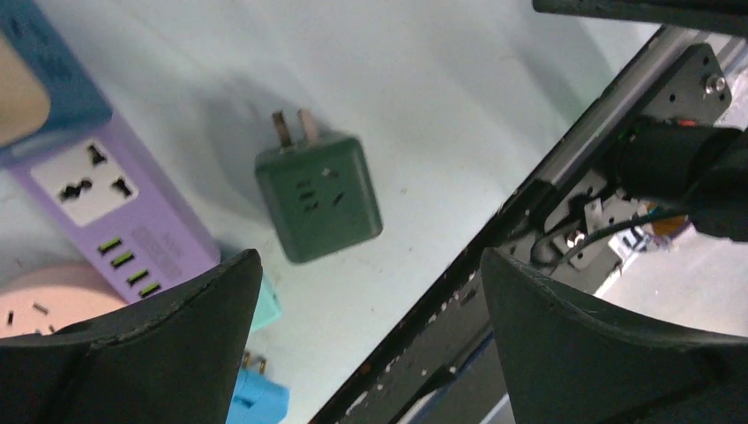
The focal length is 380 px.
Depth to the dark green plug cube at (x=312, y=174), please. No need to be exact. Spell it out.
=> nineteen centimetres
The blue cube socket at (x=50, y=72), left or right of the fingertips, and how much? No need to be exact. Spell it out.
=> twelve centimetres left
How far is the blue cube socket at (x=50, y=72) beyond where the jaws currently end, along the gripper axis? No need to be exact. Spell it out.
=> five centimetres
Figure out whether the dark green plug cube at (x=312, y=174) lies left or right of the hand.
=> left
